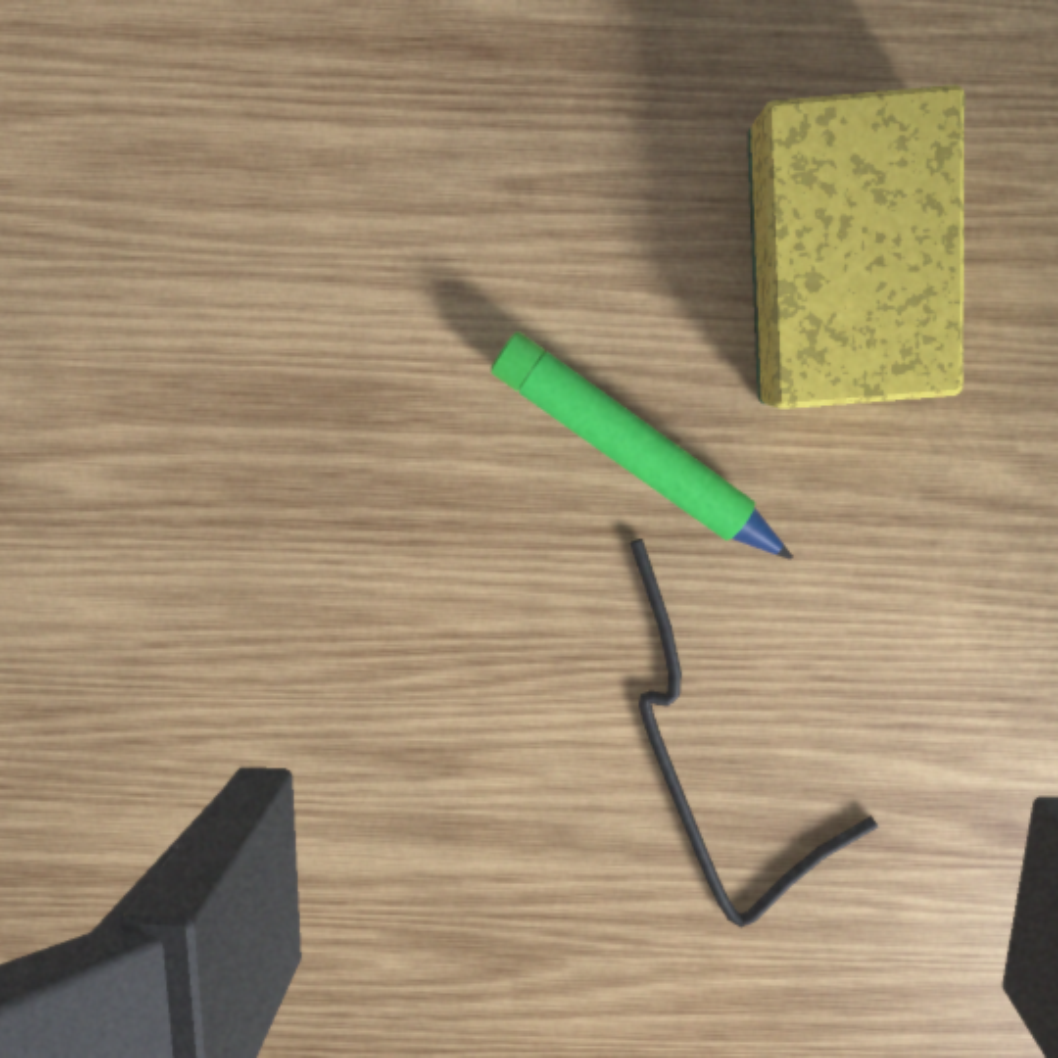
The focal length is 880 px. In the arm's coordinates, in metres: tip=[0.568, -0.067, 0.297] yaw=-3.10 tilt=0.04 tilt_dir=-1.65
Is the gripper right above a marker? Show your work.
Marker: pixel (633, 443)
Going straight down, the gripper lands at: (607, 527)
Offset right in the image ≈ 0.007 m
Offset up in the image ≈ 0.033 m
Image right, in the arm's axes = (cos(yaw), sin(yaw)) = (cos(-3.10), sin(-3.10)) = (-0.999, -0.042)
Image up, in the arm's axes = (-sin(yaw), cos(yaw)) = (0.042, -0.999)
Move = offset right × image right + offset up × image up = 0.007 × (-0.999, -0.042) + 0.033 × (0.042, -0.999) = (-0.006, -0.033) m
Target = tip + move = (0.568, -0.067) + (-0.006, -0.033) = (0.562, -0.100) m
Length of the move = √((-0.006)² + (-0.033)²) = 0.034 m
Lined up (within 0.02 m)? 0.034 ≥ 0.02, so no
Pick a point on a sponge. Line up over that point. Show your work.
Sponge: pixel (859, 247)
Going straight down, the gripper lands at: (607, 527)
Offset right in the image ≈ 0.073 m
Offset up in the image ≈ 0.097 m
Image right, in the arm's axes = (cos(yaw), sin(yaw)) = (cos(-3.10), sin(-3.10)) = (-0.999, -0.042)
Image up, in the arm's axes = (-sin(yaw), cos(yaw)) = (0.042, -0.999)
Move = offset right × image right + offset up × image up = 0.073 × (-0.999, -0.042) + 0.097 × (0.042, -0.999) = (-0.069, -0.100) m
Target = tip + move = (0.568, -0.067) + (-0.069, -0.100) = (0.499, -0.167) m
Length of the move = √((-0.069)² + (-0.100)²) = 0.121 m
Lined up to begin with (within 0.02 m)? 0.121 ≥ 0.02, so no
